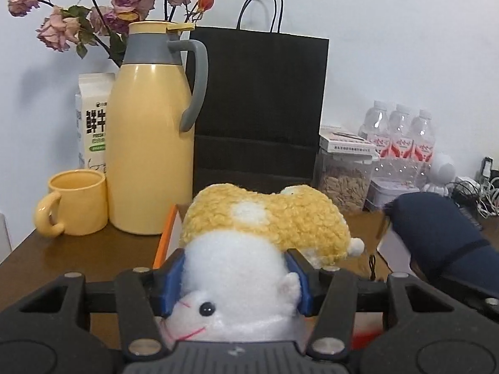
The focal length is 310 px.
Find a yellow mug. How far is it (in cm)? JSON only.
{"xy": [75, 208], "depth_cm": 41.4}
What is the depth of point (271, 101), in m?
0.547
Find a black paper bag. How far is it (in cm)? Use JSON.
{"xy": [261, 108], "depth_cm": 55.2}
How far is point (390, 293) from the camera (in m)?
0.085
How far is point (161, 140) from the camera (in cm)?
42.0
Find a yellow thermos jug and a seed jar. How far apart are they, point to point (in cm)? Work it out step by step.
Yellow thermos jug: at (151, 150), depth ≈ 42.0 cm
Seed jar: at (345, 179), depth ≈ 57.5 cm
Difference across the image ≈ 32.6 cm
Depth difference = 57.5 - 42.0 = 15.5 cm
Straight-line distance = sqrt(difference across the image^2 + depth difference^2) = sqrt(32.6^2 + 15.5^2) = 36.1 cm
